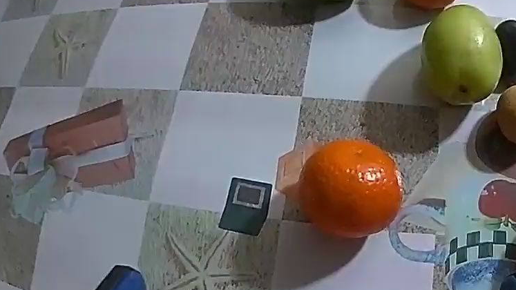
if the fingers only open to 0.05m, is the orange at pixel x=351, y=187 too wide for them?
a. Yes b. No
b
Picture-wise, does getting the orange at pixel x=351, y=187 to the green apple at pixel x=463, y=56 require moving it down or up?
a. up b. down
a
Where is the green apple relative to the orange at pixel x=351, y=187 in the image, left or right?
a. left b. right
b
